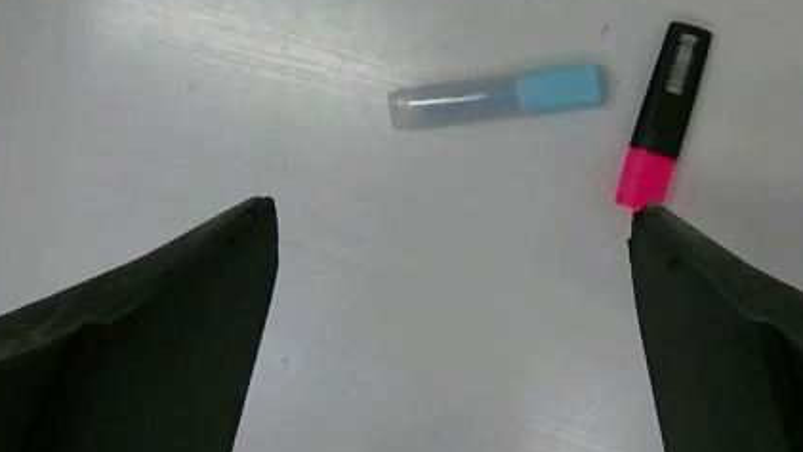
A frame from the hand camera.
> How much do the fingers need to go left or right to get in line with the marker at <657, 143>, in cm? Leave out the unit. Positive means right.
10.0
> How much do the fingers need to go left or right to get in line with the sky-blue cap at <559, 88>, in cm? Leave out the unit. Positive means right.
4.8
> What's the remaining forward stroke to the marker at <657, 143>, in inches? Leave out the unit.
6.7
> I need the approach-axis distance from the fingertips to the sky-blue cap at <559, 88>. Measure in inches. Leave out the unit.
7.7
